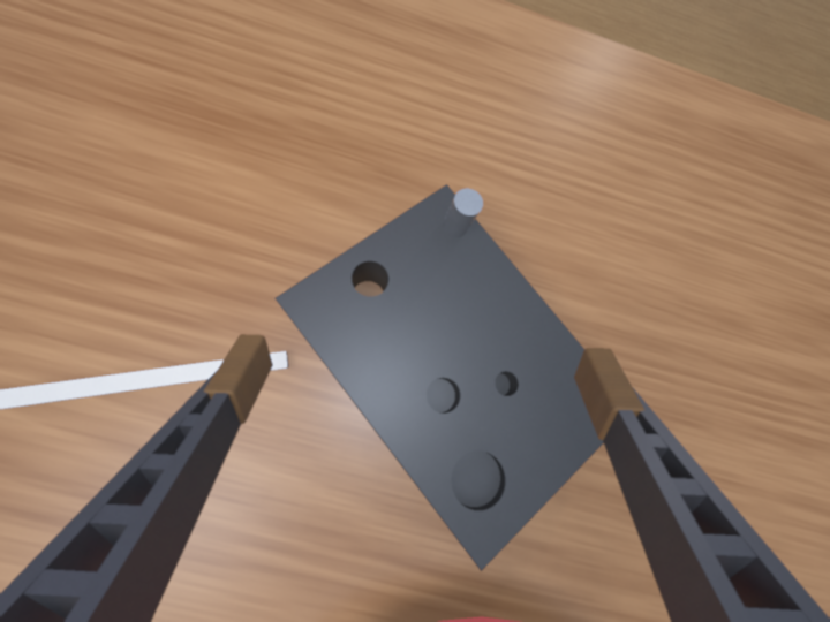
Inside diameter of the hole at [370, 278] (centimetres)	2
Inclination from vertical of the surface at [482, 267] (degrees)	90
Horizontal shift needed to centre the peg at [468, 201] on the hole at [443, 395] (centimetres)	8
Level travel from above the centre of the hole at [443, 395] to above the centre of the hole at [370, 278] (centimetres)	6
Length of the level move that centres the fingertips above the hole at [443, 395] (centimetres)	2
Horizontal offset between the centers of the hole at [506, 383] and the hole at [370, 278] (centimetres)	8
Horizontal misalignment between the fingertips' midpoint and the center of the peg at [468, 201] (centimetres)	8
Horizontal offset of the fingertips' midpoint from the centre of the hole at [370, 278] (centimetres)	5
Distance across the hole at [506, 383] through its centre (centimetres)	1
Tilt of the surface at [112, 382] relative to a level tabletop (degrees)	0
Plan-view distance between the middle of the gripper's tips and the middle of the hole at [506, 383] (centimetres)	5
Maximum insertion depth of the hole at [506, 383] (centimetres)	1
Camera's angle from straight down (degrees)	16
